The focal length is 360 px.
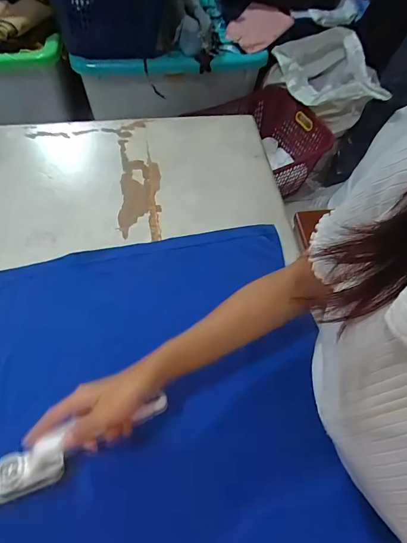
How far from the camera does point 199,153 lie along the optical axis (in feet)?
2.059

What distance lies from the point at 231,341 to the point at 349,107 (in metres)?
1.435

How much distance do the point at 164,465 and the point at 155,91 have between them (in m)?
1.406

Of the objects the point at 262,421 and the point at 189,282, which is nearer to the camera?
the point at 262,421

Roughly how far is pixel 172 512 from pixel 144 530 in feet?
0.114

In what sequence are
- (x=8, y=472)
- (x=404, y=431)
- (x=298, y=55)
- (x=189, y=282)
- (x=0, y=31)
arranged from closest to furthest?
(x=404, y=431)
(x=8, y=472)
(x=189, y=282)
(x=0, y=31)
(x=298, y=55)

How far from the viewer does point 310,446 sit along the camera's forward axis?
1.462ft

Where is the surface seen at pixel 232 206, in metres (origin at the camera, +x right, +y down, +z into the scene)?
(0.049, -0.109, 0.596)

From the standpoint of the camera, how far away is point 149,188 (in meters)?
0.595

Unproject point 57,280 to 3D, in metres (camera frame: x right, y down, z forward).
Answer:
(-0.209, 0.013, 0.513)

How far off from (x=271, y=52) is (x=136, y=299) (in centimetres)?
144.3

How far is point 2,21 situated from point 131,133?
1.104 metres

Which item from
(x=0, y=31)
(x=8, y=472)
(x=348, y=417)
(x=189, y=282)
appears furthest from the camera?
(x=0, y=31)

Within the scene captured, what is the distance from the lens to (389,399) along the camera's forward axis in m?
0.245

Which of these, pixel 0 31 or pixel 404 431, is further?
pixel 0 31

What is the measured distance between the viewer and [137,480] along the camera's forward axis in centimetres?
41.6

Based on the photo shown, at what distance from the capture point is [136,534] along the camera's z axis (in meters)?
0.387

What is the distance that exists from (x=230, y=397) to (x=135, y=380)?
0.490 feet

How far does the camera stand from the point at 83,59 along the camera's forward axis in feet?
4.440

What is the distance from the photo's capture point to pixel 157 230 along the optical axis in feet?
1.856

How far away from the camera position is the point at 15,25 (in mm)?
1321

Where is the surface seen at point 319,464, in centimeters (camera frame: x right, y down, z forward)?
(14.2, 23.5, 43.6)

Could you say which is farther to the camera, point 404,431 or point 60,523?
point 60,523
